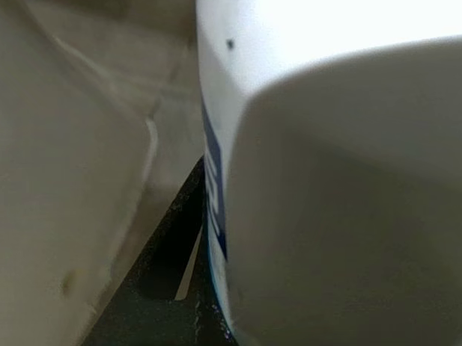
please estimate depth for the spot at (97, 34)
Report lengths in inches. 17 inches
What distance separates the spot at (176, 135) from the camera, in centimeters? 39 centimeters
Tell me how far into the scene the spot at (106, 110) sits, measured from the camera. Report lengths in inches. 13 inches
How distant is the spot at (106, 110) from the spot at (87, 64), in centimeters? 12 centimeters
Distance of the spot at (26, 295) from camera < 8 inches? no
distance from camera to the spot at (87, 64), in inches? 17 inches
